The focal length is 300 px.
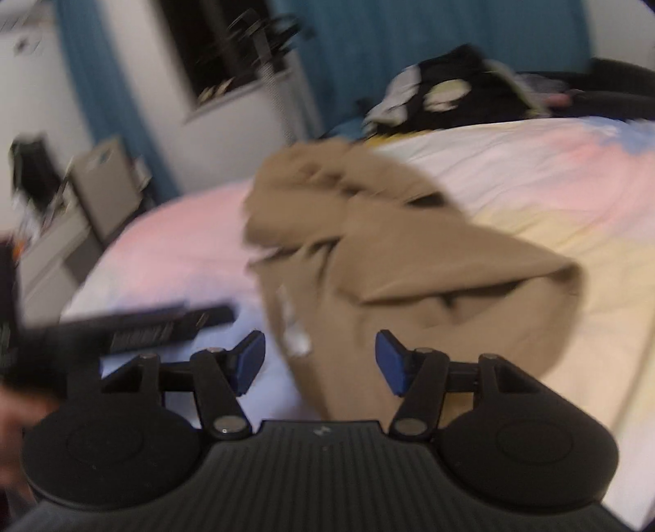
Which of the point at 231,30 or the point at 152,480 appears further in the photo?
the point at 231,30

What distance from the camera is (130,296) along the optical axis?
396mm

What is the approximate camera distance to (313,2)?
1020mm

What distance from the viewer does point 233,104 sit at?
1.45 m

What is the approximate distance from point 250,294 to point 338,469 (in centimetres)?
27.2

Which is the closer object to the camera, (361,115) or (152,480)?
(152,480)

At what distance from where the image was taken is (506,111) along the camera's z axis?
0.83m

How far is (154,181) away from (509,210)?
1866 mm

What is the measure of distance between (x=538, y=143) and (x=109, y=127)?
208.6 cm

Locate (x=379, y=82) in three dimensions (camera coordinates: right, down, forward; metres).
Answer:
(0.278, -0.875, 1.267)

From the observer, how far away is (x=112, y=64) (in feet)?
3.91

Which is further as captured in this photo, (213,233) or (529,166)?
(213,233)

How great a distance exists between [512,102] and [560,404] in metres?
1.19

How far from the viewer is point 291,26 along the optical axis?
87.0 cm

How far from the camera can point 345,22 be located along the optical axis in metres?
1.09

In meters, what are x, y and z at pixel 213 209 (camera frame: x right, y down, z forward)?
(-0.193, -0.099, 0.520)

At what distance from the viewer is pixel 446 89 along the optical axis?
36.28 inches
